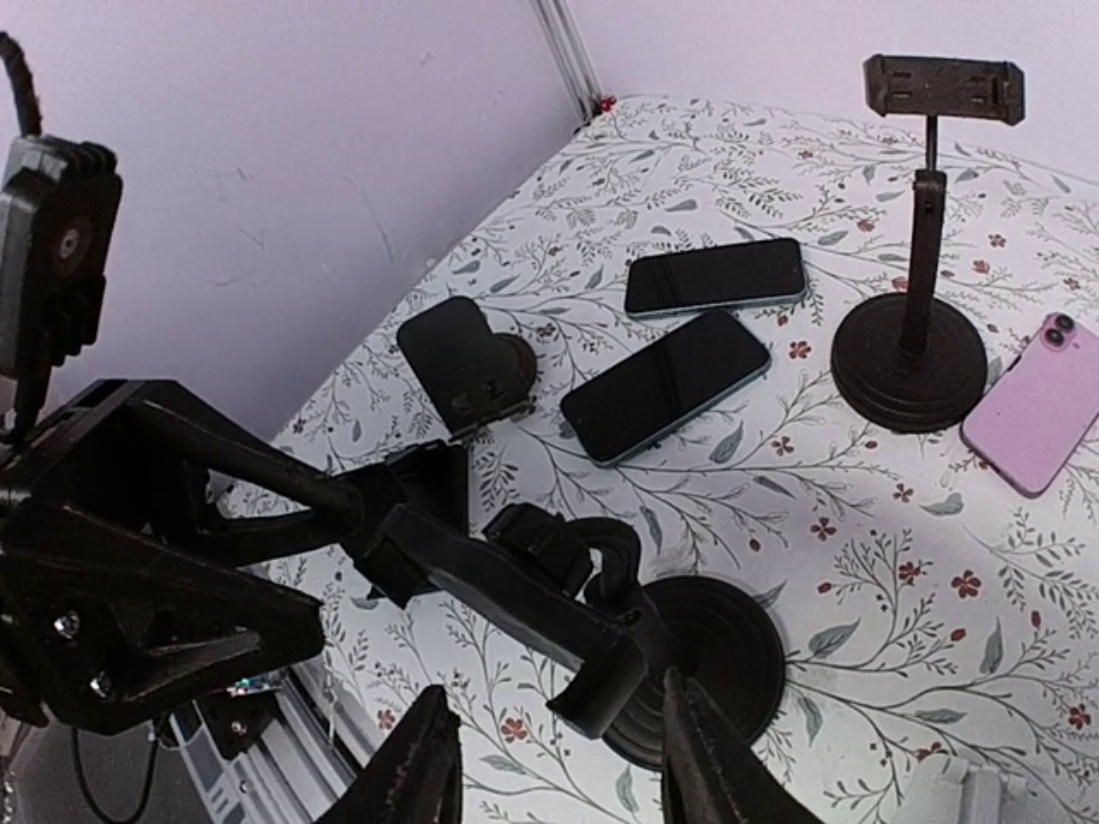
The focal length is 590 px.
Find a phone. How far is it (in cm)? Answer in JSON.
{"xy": [649, 393], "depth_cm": 40.2}
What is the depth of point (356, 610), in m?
0.396
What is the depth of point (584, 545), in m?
0.141
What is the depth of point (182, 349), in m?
0.515
